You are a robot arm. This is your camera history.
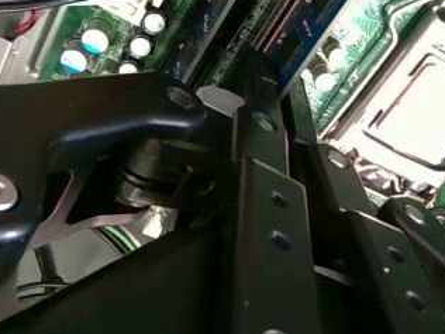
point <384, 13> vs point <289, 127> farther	Point <384, 13>
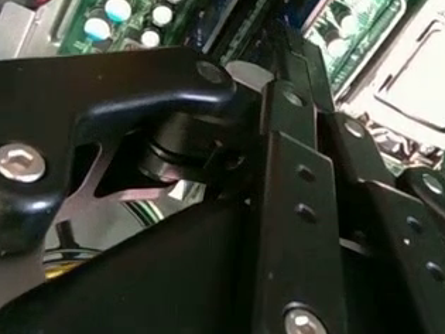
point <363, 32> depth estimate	18.1 centimetres
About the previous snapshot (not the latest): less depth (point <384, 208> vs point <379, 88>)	Point <384, 208>
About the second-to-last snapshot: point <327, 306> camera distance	9.1 centimetres
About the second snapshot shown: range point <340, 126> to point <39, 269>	8.0 centimetres
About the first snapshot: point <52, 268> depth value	24.2 centimetres
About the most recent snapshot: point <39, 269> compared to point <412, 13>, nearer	Point <39, 269>
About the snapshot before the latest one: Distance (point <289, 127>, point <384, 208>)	3.1 centimetres
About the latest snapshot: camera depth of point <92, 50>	18.6 centimetres
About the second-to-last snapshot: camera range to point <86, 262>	24.0 centimetres
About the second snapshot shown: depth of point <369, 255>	9.6 centimetres
